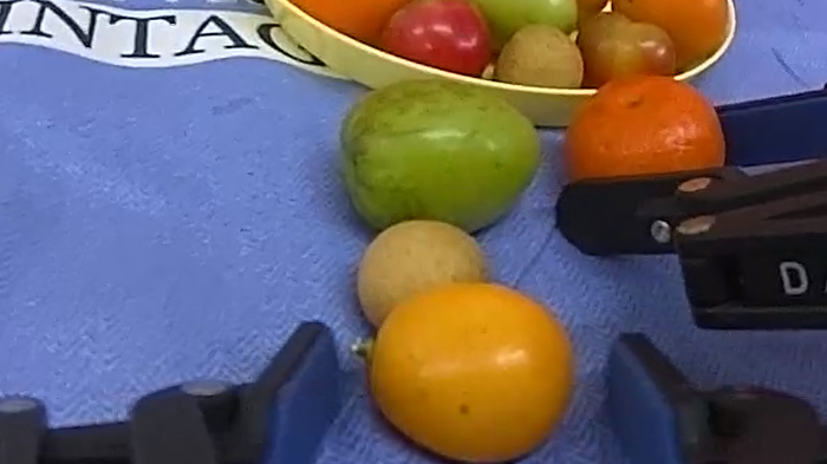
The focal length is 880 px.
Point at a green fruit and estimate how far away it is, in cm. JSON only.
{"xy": [440, 152], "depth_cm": 19.4}
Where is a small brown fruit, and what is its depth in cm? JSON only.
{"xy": [422, 270], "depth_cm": 16.9}
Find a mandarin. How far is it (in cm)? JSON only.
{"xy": [644, 130], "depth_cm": 21.5}
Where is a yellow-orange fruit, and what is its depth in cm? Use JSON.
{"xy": [468, 370], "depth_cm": 14.3}
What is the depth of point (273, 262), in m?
0.19
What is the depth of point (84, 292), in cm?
16.8
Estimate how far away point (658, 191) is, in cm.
19.4
